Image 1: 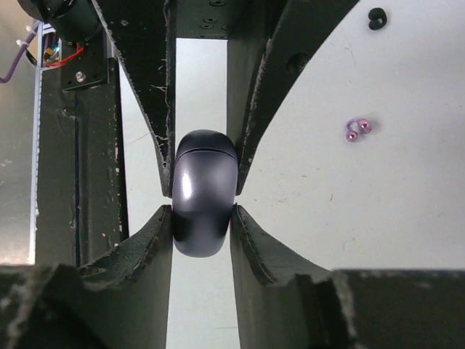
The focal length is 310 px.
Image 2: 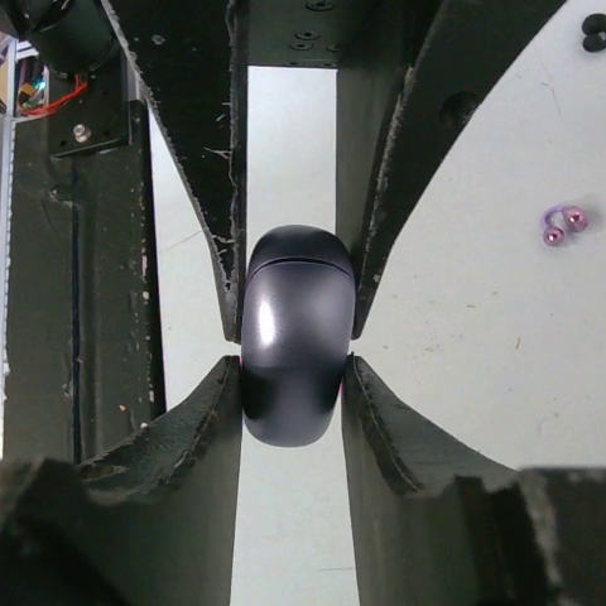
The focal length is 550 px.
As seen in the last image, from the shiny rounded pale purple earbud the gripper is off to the left.
